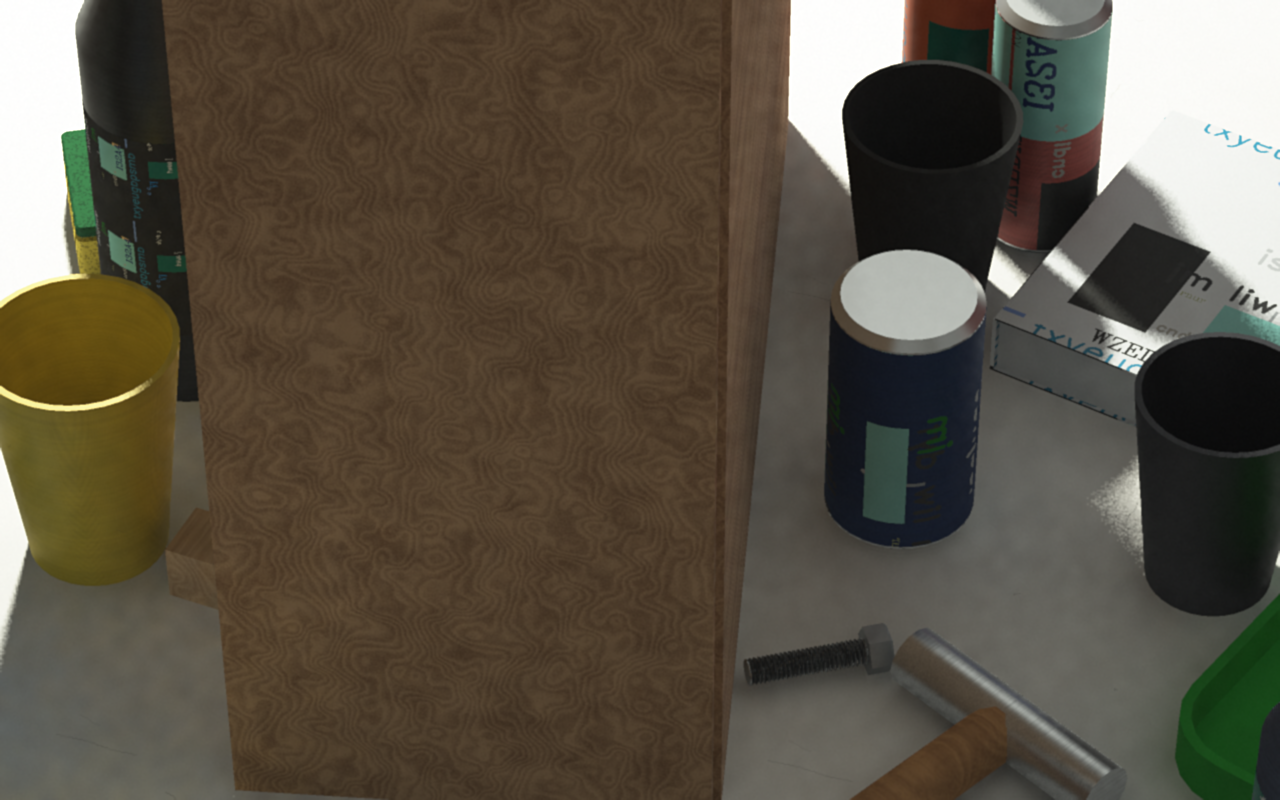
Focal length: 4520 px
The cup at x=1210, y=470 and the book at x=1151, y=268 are 0.7 feet apart.
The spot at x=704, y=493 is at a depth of 5.7 feet.
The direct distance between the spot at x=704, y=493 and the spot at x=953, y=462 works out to 0.8 feet.
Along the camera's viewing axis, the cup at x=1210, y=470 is 6.1 feet out.
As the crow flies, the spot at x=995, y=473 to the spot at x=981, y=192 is 0.4 feet.
